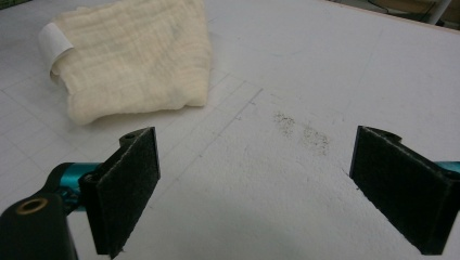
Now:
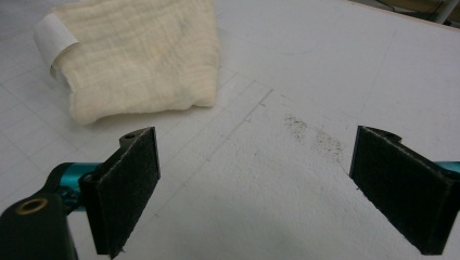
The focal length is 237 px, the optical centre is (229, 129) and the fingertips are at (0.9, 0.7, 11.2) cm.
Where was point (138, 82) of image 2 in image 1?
[133, 84]
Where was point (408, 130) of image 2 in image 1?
[392, 124]
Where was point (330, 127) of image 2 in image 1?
[317, 122]
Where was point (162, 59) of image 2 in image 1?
[155, 62]
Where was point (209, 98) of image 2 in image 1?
[201, 97]
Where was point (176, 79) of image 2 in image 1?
[169, 81]
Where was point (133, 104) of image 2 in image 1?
[129, 105]
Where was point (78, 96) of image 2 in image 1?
[76, 99]
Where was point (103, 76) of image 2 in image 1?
[99, 79]
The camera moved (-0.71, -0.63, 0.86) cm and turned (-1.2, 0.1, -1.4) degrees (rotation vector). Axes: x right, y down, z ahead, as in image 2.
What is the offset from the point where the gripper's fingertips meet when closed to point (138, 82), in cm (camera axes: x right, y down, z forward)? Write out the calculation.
In image 1: (133, 84)
Lens distortion: small
Corrected for the turn = (133, 84) rotated by (1.2, -0.1, 1.4) degrees = (133, 76)
Disparity in y = 76 − 82 = -6 px, too small to triangulate
Depth by eye ≈ 18.5 cm
Right of the camera = (x − centre x) × depth ÷ focal length = (138 − 229) × 18.5 ÷ 237 = -7.1 cm
Down from the camera = (y − centre y) × depth ÷ focal length = (82 − 129) × 18.5 ÷ 237 = -3.7 cm
From the fingertips = (right, down, depth) − fingertips = (-7.1, -3.7, 18.5) − (0.9, 0.7, 11.2) = (-8.0, -4.4, 7.3) cm
Would the fingertips close on that exact spot? no
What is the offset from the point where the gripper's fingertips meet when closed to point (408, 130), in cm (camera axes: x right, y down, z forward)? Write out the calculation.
In image 1: (392, 124)
Lens distortion: small
Corrected for the turn = (392, 124) rotated by (1.2, -0.1, 1.4) degrees = (392, 123)
Disparity in x = 392 − 408 = -16 px
Pixels from centre = 392 − 229 = 163 px
Depth = (focal length × move right − pixels from centre × move ahead) ÷ disparity = (237 × (-0.71) − 163 × 0.86) ÷ (-16) = (-168.27 − 140.18) ÷ (-16) = -308.45 ÷ (-16) = 19.3 cm
Right of the camera ≈ 14.8 cm
Down from the camera ≈ 0.1 cm
From the fingertips = (right, down, depth) − fingertips = (14.8, 0.1, 19.3) − (0.9, 0.7, 11.2) = (13.9, -0.6, 8.1) cm
Would the fingertips close on that exact spot? no
